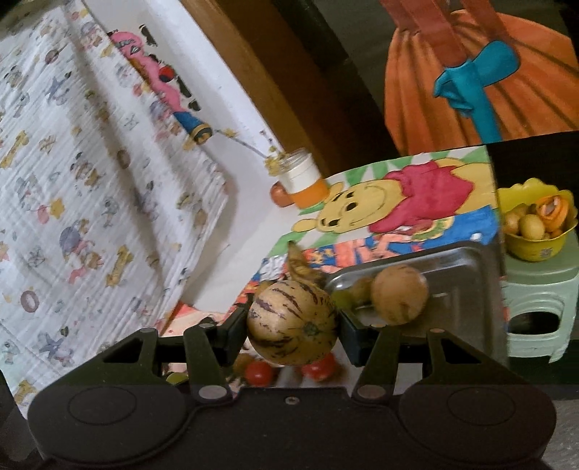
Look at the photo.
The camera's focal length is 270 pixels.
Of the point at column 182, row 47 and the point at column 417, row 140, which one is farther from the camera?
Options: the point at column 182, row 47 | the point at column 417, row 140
the point at column 417, row 140

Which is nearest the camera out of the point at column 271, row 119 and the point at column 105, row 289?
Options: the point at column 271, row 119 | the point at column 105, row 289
the point at column 105, row 289

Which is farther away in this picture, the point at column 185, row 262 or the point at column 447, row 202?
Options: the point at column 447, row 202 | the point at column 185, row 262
the point at column 185, row 262

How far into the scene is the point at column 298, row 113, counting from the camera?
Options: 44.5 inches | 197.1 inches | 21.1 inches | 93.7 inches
21.1 inches

